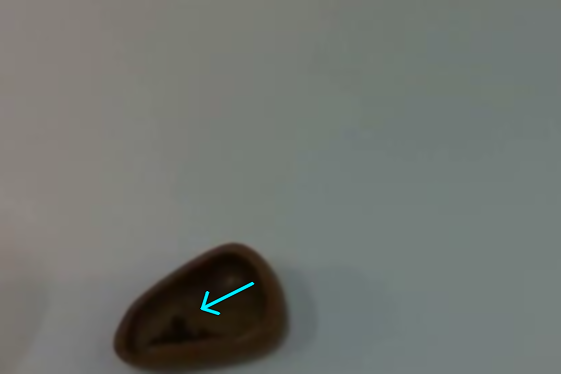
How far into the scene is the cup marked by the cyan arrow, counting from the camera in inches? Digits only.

18.8

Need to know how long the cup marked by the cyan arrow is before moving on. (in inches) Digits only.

3.7

